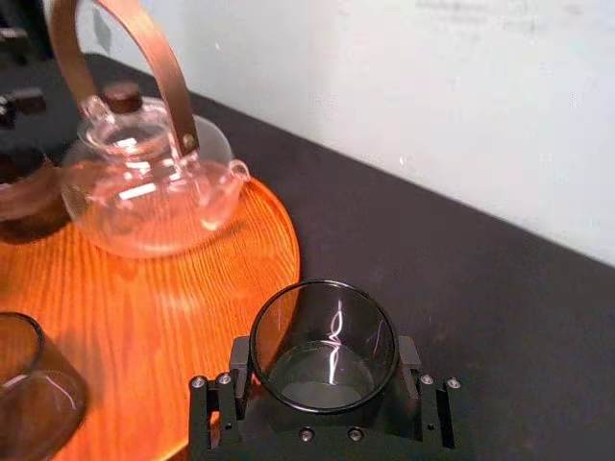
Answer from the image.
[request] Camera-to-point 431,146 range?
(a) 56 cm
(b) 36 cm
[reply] b
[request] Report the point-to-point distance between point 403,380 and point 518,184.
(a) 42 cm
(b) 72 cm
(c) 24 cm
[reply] c
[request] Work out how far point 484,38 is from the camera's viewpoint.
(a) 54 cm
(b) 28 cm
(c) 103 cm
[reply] b
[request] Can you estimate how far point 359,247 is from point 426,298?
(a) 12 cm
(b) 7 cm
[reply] b
